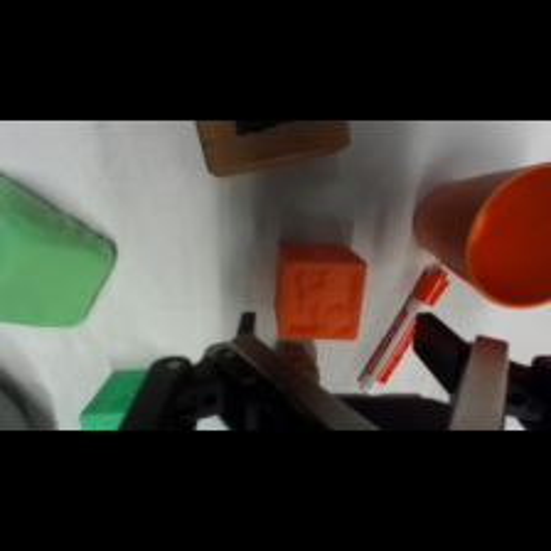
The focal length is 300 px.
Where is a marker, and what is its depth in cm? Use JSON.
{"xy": [434, 284], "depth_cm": 23.9}
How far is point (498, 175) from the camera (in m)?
0.166
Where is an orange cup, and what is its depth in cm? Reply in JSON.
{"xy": [493, 229], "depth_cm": 22.8}
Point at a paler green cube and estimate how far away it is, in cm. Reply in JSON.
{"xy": [52, 271], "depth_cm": 20.0}
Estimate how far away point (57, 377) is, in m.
0.261
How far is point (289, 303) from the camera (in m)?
0.196
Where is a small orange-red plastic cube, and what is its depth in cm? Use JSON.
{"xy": [321, 289], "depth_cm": 19.4}
